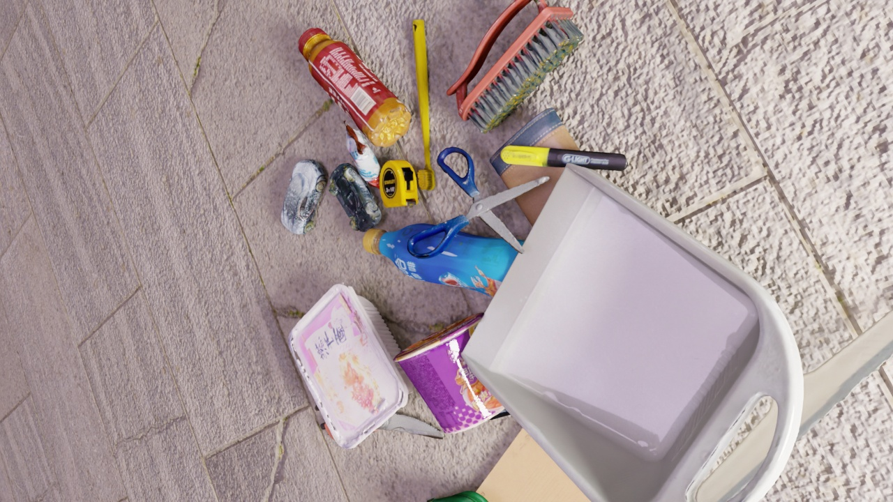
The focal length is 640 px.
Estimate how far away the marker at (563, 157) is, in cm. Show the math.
Opposite edges: (500, 154), (626, 161)
Real size parallel to the image plane: about 11.8 cm
Size in the image = sqrt((626 - 500)^2 + (161 - 154)^2) = 126 px
Depth = focal length * real size / size in the image = 640 * 11.8 / 126 = 59.9 cm
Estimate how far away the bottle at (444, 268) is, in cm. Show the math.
Opposite edges: (363, 237), (509, 270)
Real size parallel to the image plane: about 16.3 cm
Size in the image = sqrt((509 - 363)^2 + (270 - 237)^2) = 150 px
Depth = focal length * real size / size in the image = 640 * 16.3 / 150 = 69.5 cm
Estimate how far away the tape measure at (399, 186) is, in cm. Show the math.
Opposite edges: (399, 159), (399, 207)
Real size parallel to the image plane: about 5.5 cm
Size in the image = 207 - 159 = 48 px
Depth = focal length * real size / size in the image = 640 * 5.5 / 48 = 73.3 cm
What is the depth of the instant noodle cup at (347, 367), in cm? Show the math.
Opposite edges: (318, 300), (381, 426)
Real size parallel to the image plane: about 17.6 cm
Size in the image = sqrt((381 - 318)^2 + (426 - 300)^2) = 141 px
Depth = focal length * real size / size in the image = 640 * 17.6 / 141 = 79.9 cm
